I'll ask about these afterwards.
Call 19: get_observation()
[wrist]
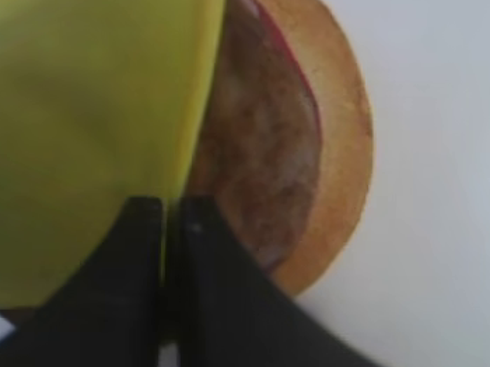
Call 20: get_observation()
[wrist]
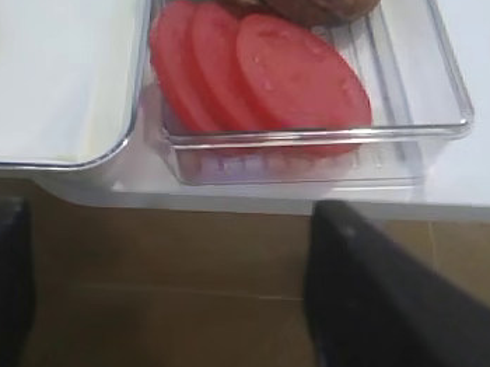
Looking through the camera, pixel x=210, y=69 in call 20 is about thirty centimetres away.
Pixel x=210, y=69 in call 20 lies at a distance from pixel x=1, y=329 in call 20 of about twenty-one centimetres.
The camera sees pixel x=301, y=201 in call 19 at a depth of fourteen centimetres.
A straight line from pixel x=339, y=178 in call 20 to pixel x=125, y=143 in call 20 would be ten centimetres long.
